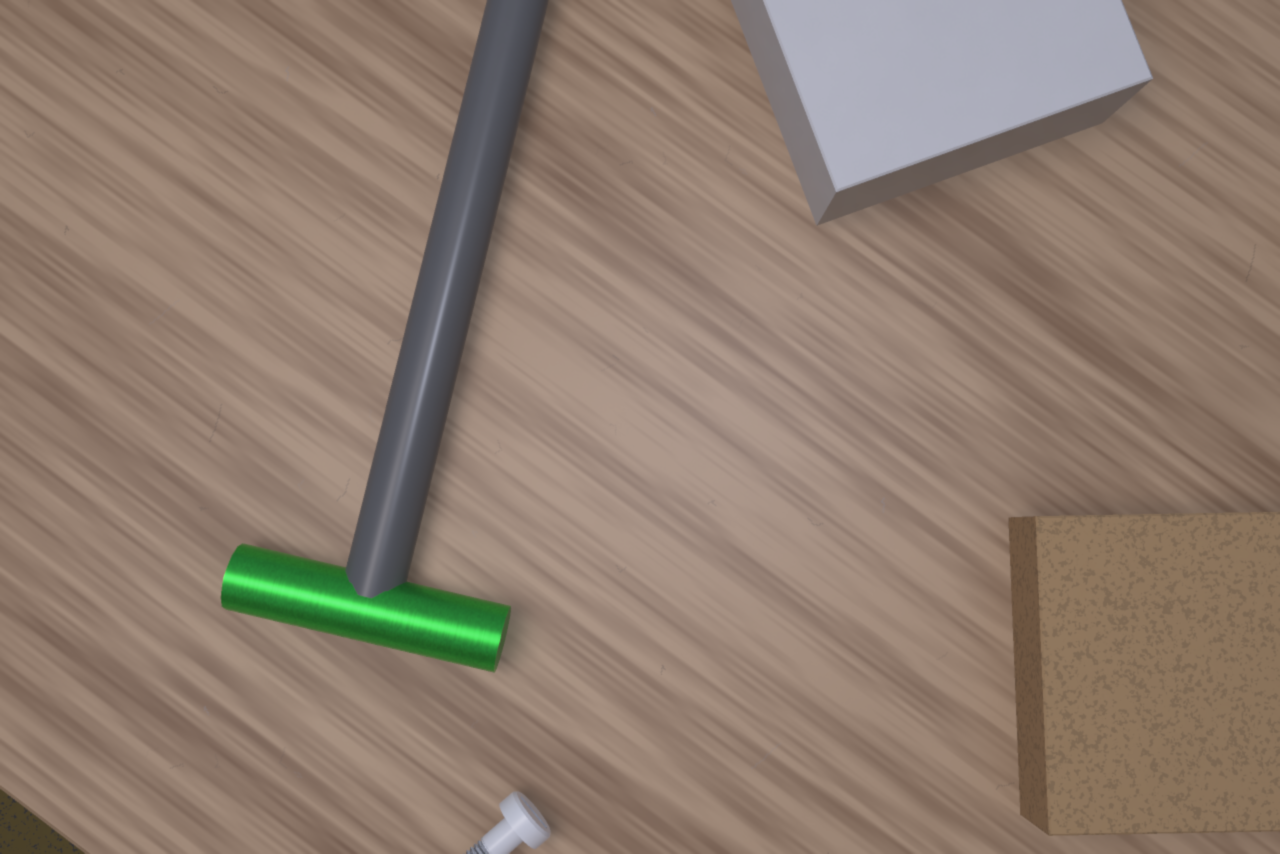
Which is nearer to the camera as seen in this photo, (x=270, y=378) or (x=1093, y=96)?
(x=1093, y=96)

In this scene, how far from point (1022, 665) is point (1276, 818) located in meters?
0.105

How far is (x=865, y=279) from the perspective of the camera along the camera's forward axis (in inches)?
21.82

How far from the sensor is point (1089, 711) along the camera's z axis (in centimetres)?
50.2

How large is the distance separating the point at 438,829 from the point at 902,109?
336 millimetres

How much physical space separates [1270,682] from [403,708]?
13.24 inches

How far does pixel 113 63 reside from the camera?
561 millimetres

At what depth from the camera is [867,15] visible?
0.505 m

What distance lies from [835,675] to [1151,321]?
197 millimetres

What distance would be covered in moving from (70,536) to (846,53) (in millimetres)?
365

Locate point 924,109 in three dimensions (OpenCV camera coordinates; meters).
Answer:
(0.107, -0.120, 0.502)

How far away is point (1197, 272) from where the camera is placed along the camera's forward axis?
555 mm

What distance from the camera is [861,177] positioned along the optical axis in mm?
500

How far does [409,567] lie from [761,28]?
0.255 meters

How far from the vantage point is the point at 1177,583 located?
506mm

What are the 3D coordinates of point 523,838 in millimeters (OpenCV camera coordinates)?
(-45, 159, 514)

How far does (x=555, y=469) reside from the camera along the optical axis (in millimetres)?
548

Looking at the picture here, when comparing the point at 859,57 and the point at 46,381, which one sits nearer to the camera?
the point at 859,57

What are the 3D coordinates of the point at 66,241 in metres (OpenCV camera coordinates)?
(-0.239, -0.077, 0.555)

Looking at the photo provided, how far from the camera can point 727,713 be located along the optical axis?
21.26 inches
